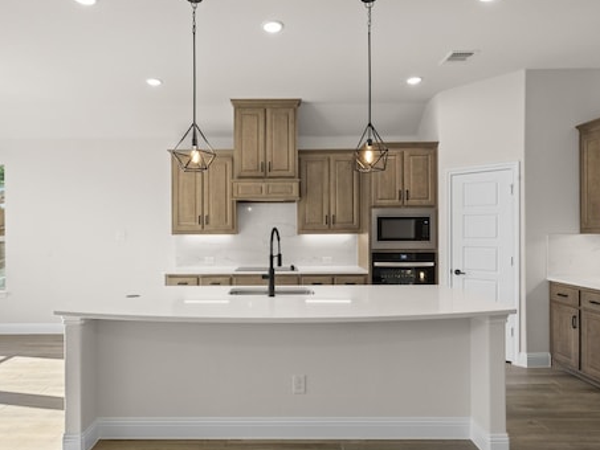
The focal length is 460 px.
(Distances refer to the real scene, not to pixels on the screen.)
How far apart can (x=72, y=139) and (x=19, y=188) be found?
3.12 feet

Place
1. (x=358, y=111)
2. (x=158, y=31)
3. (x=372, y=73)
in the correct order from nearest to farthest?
(x=158, y=31)
(x=372, y=73)
(x=358, y=111)

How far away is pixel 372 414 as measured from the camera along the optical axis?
2.99m

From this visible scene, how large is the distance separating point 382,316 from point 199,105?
3.78 meters

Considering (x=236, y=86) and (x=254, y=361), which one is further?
(x=236, y=86)

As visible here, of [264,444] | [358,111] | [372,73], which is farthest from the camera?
[358,111]

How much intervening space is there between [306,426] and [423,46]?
10.2ft

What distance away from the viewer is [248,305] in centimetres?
284

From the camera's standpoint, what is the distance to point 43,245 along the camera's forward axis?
19.1 ft

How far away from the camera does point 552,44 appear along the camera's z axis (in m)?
3.95

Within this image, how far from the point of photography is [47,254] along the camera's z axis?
19.1 ft

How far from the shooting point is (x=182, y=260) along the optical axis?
583cm

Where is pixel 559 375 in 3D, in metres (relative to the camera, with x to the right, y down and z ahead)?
(2.40, 1.40, 4.37)

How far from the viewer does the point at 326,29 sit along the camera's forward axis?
3.50 metres

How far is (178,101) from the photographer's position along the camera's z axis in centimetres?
523

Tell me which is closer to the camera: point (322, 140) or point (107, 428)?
point (107, 428)

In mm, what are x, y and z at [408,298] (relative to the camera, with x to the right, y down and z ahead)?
(714, 489, 3075)

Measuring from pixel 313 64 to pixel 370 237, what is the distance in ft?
6.93

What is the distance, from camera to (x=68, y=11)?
120 inches

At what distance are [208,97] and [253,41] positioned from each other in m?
1.59

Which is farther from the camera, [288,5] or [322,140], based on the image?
[322,140]

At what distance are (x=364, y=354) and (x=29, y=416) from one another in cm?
250

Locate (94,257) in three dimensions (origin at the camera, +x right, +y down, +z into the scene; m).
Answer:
(-2.71, 0.43, 5.87)
